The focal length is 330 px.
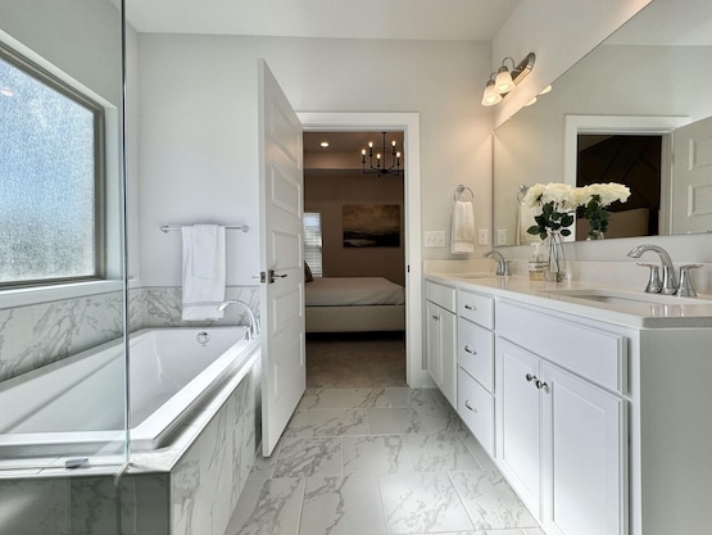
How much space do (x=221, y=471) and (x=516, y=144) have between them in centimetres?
240

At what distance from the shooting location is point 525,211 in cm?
210

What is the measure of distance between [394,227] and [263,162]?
502 centimetres

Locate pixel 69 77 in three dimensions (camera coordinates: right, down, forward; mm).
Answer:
(-1159, -770, 1287)

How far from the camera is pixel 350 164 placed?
552 cm

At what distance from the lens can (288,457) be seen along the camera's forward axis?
164cm

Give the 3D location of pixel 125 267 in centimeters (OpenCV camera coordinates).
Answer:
(-83, 0, 117)

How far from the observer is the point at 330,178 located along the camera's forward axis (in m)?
6.27

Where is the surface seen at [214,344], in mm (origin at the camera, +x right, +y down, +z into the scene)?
(-951, 514, 2202)

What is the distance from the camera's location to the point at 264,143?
1.58 m

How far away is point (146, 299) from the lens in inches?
92.0

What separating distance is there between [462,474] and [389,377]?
1158 mm

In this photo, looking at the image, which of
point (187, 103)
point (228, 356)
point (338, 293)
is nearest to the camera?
point (228, 356)

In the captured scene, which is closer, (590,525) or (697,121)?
(590,525)

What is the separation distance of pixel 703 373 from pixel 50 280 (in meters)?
2.00

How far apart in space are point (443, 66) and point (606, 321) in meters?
2.25

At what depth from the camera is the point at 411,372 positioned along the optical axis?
2.43 meters

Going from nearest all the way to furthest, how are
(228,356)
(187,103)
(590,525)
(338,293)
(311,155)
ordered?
(590,525) → (228,356) → (187,103) → (338,293) → (311,155)

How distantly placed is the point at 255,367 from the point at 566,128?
6.75 ft

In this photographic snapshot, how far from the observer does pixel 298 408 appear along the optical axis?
212 cm

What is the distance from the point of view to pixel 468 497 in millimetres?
1367

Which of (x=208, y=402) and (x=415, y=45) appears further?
(x=415, y=45)

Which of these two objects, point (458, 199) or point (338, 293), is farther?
point (338, 293)
